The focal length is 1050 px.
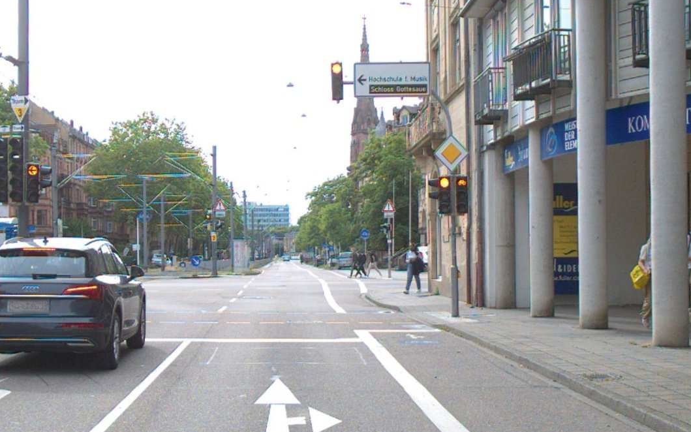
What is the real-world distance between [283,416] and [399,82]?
15.1m

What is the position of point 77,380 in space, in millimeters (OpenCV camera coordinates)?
(-3161, 1844, 12247)

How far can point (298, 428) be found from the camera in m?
9.13

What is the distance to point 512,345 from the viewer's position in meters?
15.7

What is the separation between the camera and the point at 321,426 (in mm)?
9221

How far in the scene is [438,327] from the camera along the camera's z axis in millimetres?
20123

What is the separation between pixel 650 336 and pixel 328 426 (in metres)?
8.67

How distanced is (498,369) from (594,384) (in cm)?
232

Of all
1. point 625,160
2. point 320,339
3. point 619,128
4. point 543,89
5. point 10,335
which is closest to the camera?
point 10,335

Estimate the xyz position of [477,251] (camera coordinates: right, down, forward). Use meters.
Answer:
(3.36, 0.87, 26.99)

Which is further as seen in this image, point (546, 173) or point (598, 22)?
point (546, 173)

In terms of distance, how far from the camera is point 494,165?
1043 inches

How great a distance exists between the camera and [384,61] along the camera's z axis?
24295mm

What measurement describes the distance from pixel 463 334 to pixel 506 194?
324 inches

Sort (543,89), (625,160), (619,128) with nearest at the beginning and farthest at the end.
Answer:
(619,128), (543,89), (625,160)

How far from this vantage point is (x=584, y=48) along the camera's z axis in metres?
18.9

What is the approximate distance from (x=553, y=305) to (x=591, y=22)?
6218 millimetres

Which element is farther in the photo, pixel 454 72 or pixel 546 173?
pixel 454 72

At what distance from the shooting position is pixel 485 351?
15734mm

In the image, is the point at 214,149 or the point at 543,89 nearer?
the point at 543,89

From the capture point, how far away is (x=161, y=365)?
1385 cm

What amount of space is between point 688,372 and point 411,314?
42.2 feet

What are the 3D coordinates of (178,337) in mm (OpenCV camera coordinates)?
(-2859, 1989, 17896)
